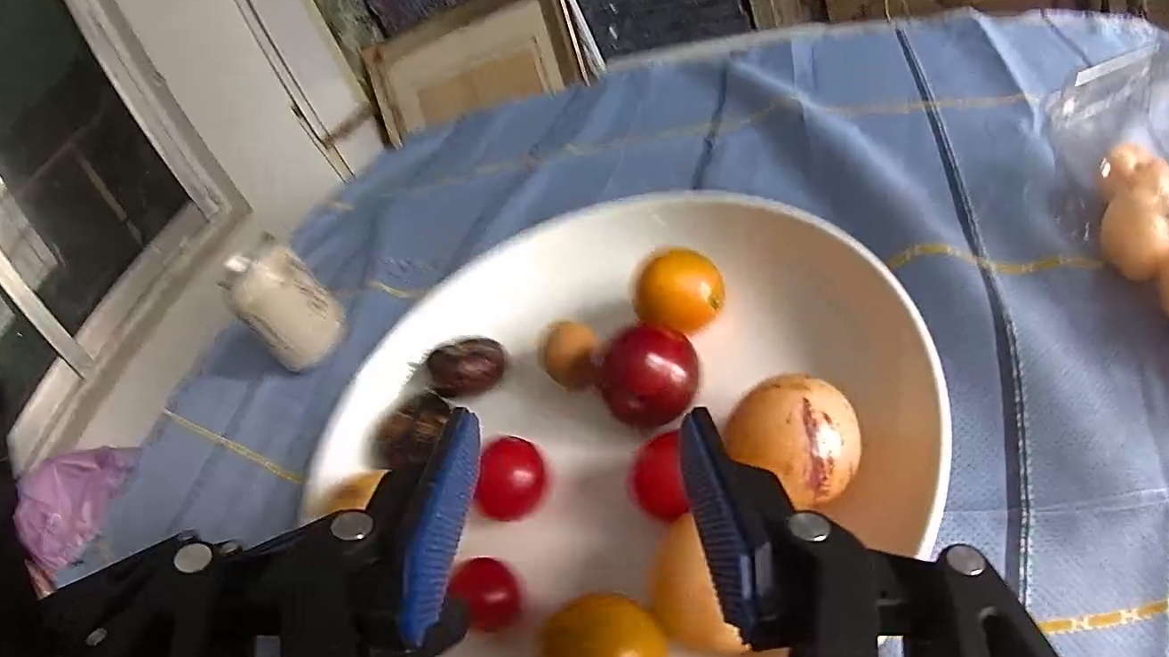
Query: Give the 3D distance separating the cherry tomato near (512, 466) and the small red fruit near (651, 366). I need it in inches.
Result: ~2.4 inches
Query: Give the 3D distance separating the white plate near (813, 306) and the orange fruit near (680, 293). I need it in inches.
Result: ~2.1 inches
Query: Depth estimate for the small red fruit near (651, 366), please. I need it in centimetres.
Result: ~18.7 centimetres
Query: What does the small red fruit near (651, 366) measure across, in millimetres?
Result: ~35 millimetres
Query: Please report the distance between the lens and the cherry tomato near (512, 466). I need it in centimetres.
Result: ~18.8 centimetres
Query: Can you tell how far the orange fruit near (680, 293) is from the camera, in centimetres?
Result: ~21.1 centimetres
